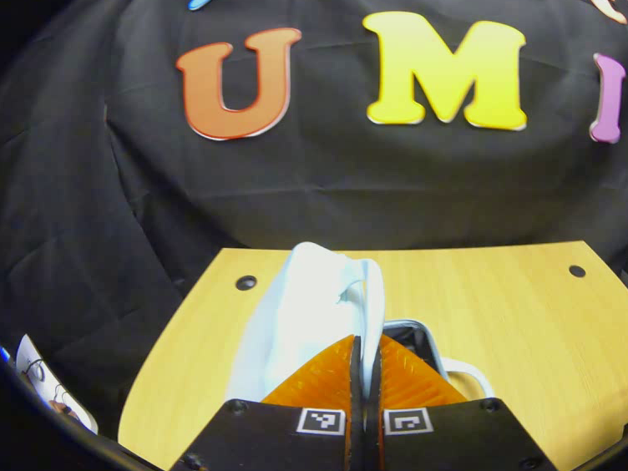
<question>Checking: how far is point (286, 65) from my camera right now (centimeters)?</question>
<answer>42.2 cm</answer>
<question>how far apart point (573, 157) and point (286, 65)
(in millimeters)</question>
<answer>675 mm</answer>
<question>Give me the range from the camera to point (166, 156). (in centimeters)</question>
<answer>58.2 cm</answer>
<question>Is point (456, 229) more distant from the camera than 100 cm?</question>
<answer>nope</answer>
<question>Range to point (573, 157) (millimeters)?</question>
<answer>355 mm</answer>
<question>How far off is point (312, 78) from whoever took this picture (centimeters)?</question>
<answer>42.9 cm</answer>
